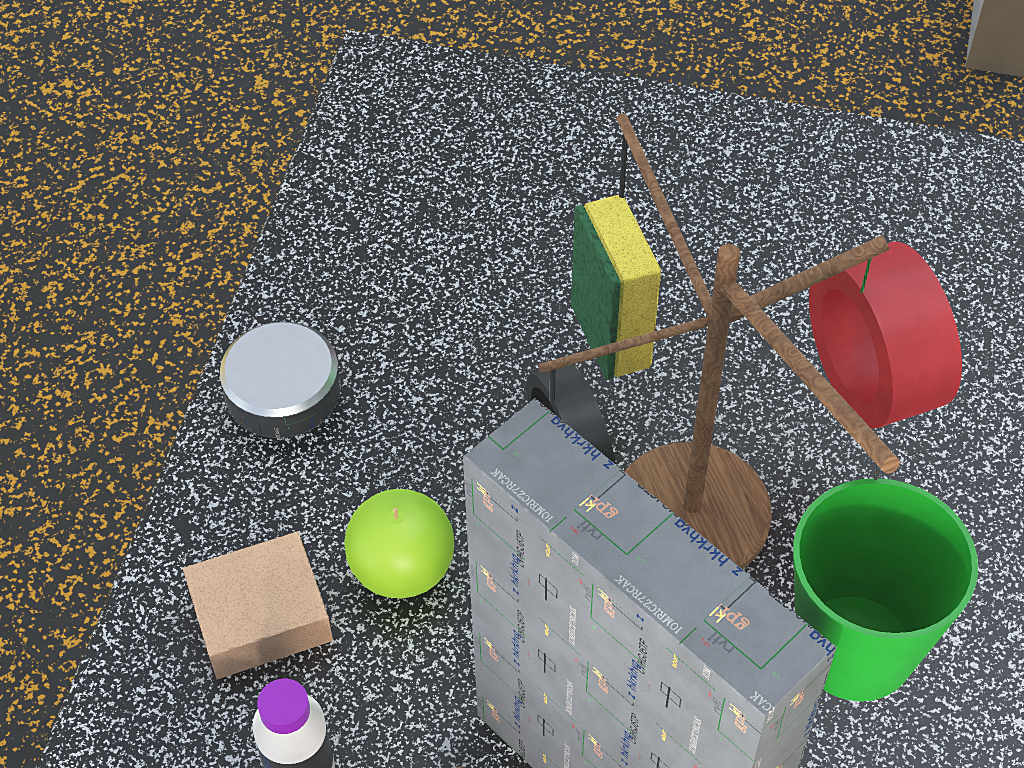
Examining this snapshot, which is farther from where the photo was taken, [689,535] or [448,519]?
[448,519]

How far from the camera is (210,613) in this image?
115.2 cm

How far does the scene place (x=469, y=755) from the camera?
3.709 feet

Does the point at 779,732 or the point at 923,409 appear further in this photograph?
the point at 923,409

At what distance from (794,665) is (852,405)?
1.172 feet

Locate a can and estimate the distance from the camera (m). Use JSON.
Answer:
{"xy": [280, 379], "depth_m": 1.260}

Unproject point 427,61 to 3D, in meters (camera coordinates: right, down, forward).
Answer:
(-0.072, -0.274, 1.494)

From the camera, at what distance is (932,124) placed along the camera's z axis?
255.1 centimetres

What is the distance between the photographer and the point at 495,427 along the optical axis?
1.277m

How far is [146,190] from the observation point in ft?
8.170

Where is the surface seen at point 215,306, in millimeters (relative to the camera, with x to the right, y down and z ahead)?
(-399, -104, 2369)

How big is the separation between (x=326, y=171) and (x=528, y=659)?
1.822ft

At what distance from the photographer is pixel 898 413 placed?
109.9 centimetres

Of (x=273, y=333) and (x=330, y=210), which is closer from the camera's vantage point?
(x=273, y=333)

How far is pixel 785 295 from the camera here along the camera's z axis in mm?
1043

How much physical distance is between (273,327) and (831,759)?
1.637ft

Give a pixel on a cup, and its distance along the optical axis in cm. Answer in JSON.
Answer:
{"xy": [880, 580], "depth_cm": 93.5}

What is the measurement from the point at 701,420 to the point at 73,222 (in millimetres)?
1541

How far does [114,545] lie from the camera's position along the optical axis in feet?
7.074
